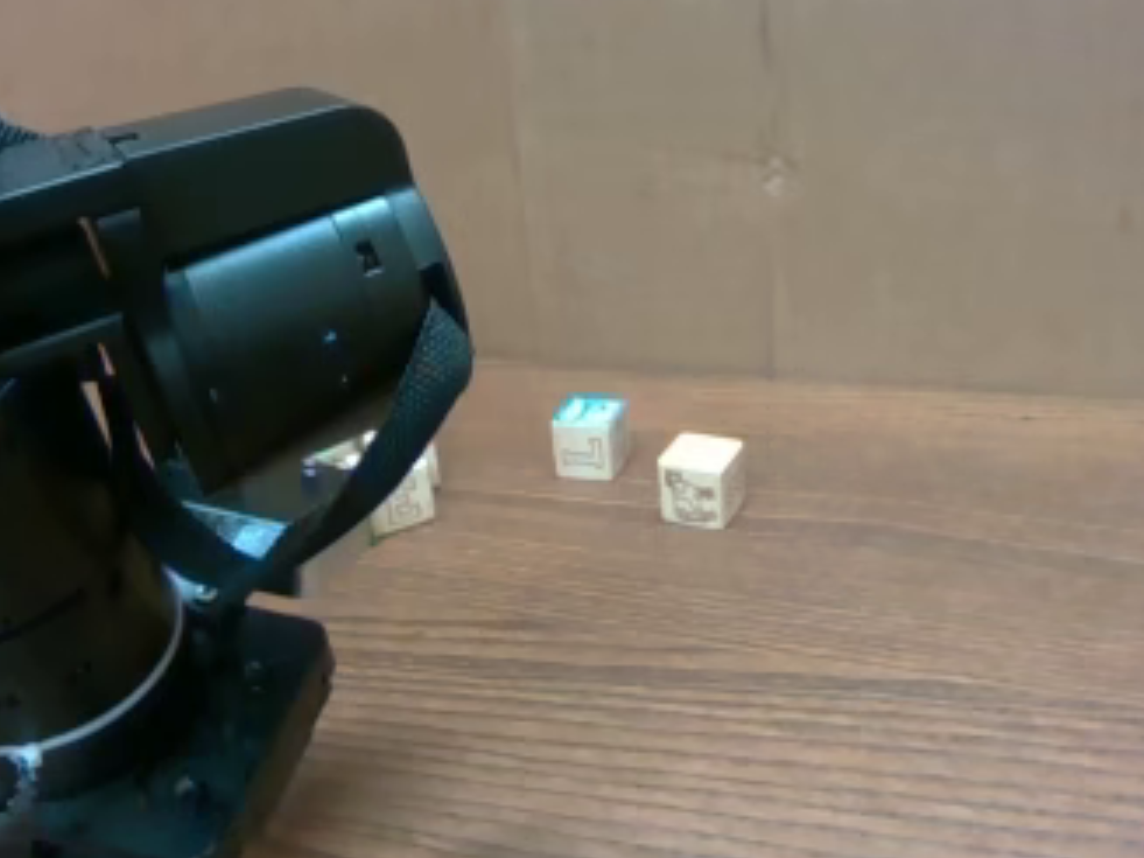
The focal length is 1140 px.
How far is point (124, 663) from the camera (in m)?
0.233
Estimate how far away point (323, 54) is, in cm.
67.1
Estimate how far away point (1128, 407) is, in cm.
57.9
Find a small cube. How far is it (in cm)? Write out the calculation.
Position in the image: (701, 464)
Edges: (701, 436), (701, 527)
Size in pixels = 527 - 436 = 91 px
Physical size ≈ 4.0 cm
Depth = focal length * physical size / size in pixels = 1140 * 4.0 / 91 = 50.1 cm
